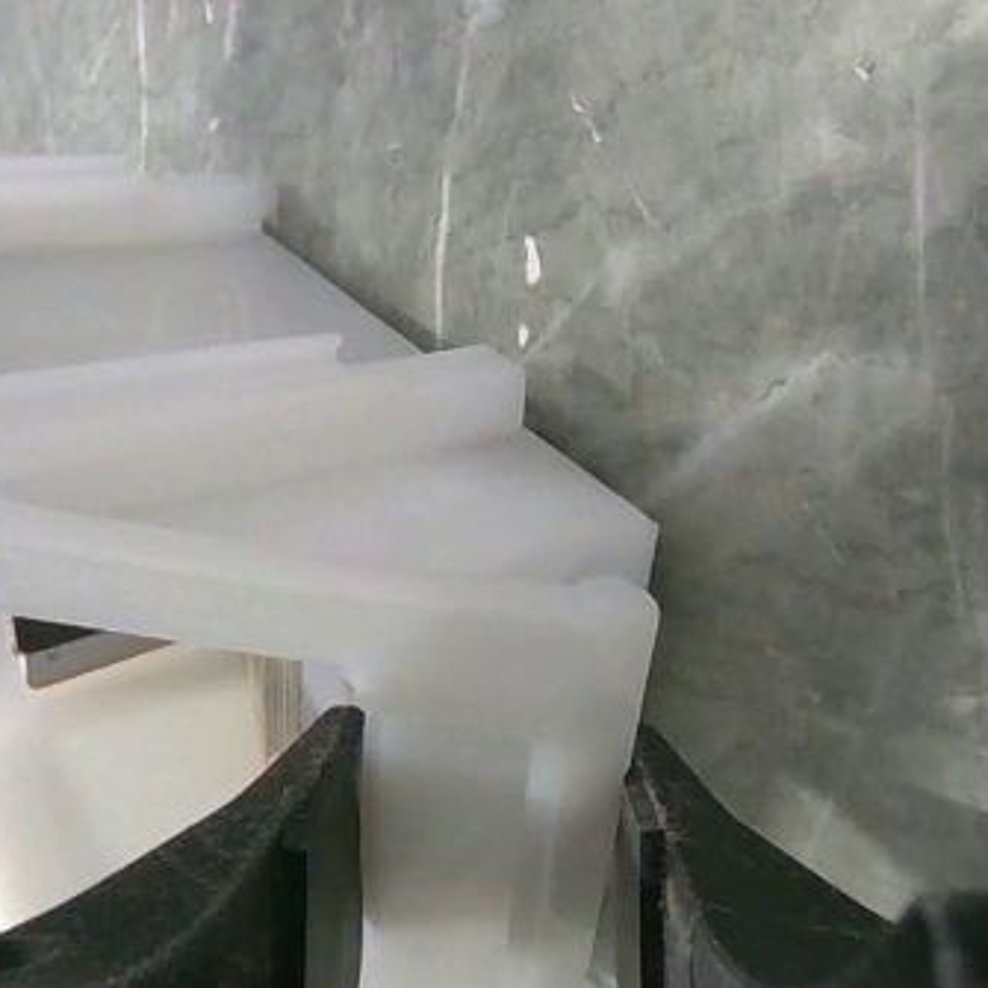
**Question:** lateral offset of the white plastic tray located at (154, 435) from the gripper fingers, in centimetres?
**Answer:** 4.1 centimetres left

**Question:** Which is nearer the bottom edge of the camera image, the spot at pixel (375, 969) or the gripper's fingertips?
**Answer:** the spot at pixel (375, 969)

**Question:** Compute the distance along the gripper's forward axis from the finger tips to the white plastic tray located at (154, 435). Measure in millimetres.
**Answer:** 15 millimetres

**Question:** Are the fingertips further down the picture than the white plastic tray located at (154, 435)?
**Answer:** yes

